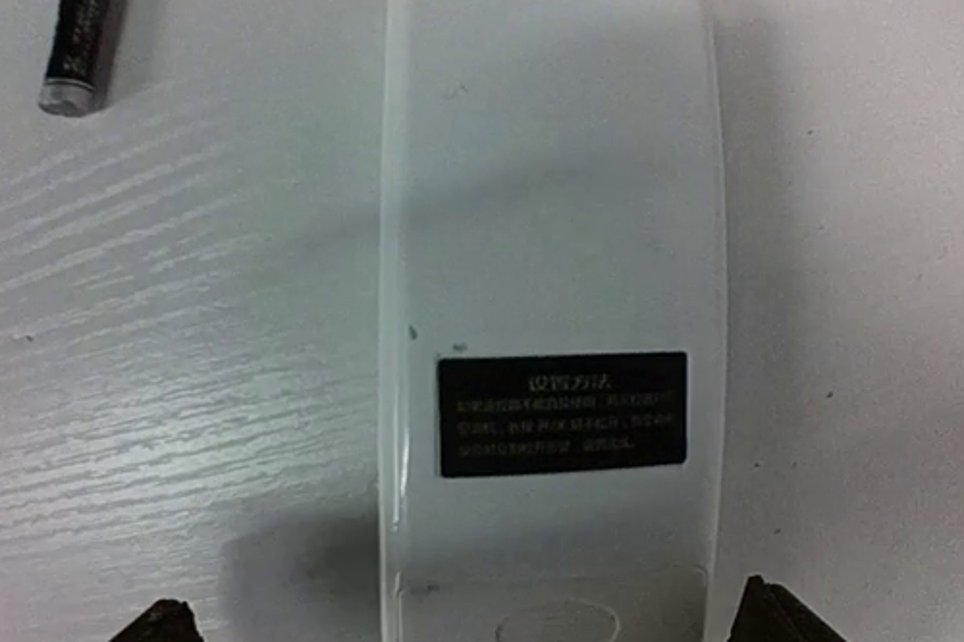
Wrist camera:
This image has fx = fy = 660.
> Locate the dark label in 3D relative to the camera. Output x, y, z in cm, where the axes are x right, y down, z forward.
(1.4, 1.6, 9.3)
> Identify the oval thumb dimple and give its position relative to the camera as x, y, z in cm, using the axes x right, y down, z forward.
(1.5, 4.9, 9.3)
